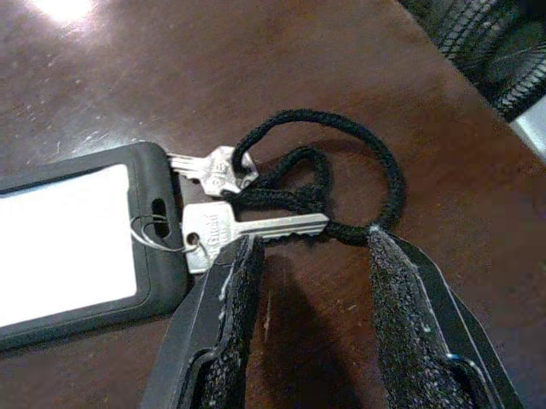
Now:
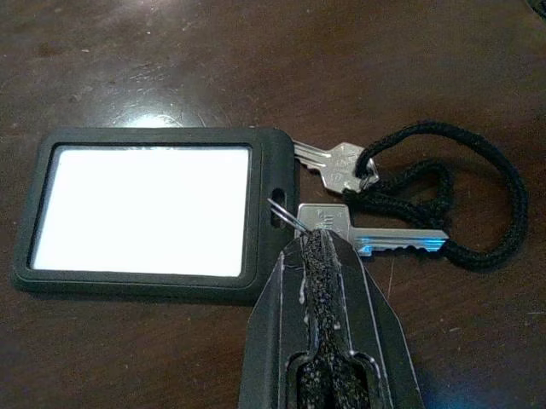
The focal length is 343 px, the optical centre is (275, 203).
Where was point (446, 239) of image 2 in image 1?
[327, 220]
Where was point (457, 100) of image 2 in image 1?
[323, 85]
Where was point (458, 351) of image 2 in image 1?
[358, 326]
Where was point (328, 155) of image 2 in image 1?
[205, 162]
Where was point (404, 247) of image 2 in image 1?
[288, 235]
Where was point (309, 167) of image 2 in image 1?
[188, 177]
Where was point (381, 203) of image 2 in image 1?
[263, 198]
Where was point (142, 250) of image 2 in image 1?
[30, 295]
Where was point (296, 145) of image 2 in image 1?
[172, 158]
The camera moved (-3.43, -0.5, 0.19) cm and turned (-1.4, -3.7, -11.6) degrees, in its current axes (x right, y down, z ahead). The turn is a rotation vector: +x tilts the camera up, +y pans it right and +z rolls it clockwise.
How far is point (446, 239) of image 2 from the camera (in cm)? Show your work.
In image 1: (327, 220)
Lens distortion: small
Without the rotation = (327, 220) rotated by (1.4, 3.7, 11.6) degrees = (346, 224)
Disparity in x = 346 - 446 = -100 px
Pixels from centre = 346 - 275 = 71 px
Depth = (focal length × move right - pixels from centre × move ahead) / disparity = (343 × (-3.43) - 71 × 0.19) / (-100) = (-1176.49 - 13.49) / (-100) = -1189.98 / (-100) = 11.9 cm
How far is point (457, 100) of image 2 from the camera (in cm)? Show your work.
In image 1: (323, 85)
Lens distortion: small
Without the rotation = (323, 85) rotated by (1.4, 3.7, 11.6) degrees = (370, 89)
Disparity in x = 370 - 457 = -87 px
Pixels from centre = 370 - 275 = 95 px
Depth = (focal length × move right - pixels from centre × move ahead) / disparity = (343 × (-3.43) - 95 × 0.19) / (-87) = (-1176.49 - 18.05) / (-87) = -1194.54 / (-87) = 13.7 cm
